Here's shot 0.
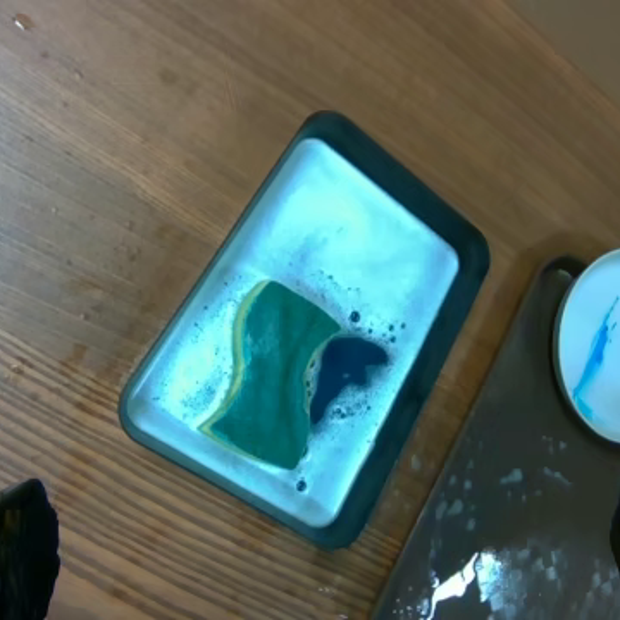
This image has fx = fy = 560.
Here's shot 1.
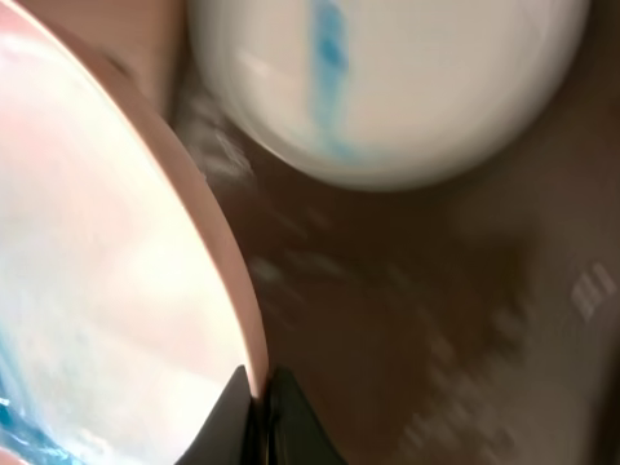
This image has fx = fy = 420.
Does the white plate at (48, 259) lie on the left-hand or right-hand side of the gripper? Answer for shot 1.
left
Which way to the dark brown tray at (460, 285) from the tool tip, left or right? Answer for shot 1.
right
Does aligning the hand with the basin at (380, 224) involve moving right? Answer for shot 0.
yes
